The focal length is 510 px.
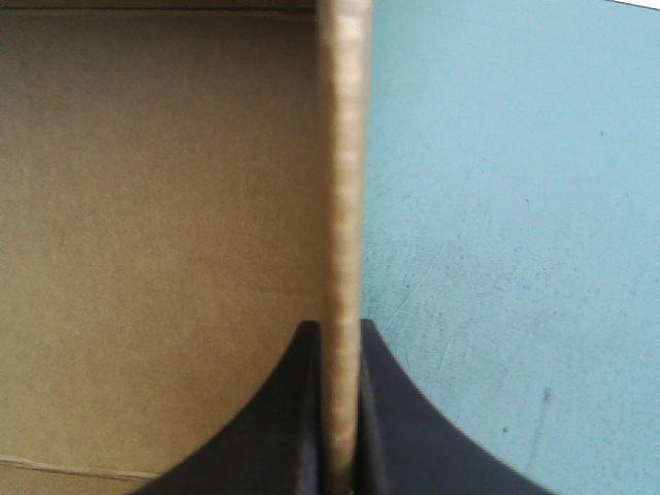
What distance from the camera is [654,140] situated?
16.55 inches

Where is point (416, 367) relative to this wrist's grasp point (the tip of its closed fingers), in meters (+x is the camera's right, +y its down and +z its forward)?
(0.062, 0.073, 0.248)

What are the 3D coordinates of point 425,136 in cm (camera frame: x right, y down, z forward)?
(8.2, -7.4, 43.5)

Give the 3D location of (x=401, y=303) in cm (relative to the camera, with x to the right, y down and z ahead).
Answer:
(5.5, 6.1, 38.7)

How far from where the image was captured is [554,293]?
38.3 cm

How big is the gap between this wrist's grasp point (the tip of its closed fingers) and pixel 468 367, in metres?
0.28

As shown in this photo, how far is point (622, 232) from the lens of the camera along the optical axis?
0.40m

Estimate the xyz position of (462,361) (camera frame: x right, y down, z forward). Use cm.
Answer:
(9.7, 10.0, 37.0)

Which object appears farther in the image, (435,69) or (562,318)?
(435,69)

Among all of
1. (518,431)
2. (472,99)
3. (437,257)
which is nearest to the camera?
(518,431)

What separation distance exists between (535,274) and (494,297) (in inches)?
1.44

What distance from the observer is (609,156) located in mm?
418

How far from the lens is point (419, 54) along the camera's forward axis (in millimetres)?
463

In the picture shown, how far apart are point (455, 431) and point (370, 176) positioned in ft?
1.17

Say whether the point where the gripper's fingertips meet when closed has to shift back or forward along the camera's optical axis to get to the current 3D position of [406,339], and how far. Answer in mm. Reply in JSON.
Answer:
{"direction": "forward", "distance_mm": 255}

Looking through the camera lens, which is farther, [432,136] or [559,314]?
[432,136]

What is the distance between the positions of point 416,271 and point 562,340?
11.4cm

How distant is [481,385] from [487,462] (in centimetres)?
32.1

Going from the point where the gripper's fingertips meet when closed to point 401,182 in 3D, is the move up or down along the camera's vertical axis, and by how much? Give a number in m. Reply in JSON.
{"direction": "up", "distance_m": 0.066}

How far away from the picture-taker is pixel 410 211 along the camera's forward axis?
0.41 m

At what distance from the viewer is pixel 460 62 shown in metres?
0.46

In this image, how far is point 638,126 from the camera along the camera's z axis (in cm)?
42.6

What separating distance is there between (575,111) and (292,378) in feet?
1.39

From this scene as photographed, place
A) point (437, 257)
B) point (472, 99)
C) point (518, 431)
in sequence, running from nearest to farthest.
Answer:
point (518, 431), point (437, 257), point (472, 99)

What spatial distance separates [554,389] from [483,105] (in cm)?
23.4

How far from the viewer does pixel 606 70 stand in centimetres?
44.6
